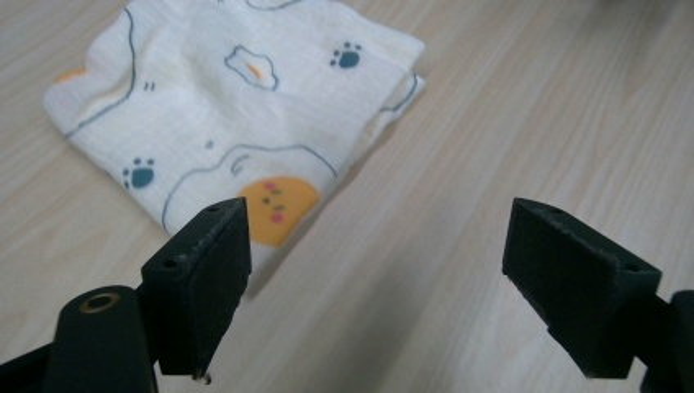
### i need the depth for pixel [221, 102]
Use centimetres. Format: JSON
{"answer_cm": 17}

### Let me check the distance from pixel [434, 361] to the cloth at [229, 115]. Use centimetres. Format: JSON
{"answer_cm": 14}

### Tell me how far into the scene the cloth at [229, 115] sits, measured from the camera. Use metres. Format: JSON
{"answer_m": 0.17}

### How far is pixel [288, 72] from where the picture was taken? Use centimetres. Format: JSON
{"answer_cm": 19}

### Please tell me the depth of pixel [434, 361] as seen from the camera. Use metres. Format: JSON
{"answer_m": 0.14}

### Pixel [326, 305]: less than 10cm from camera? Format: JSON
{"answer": false}

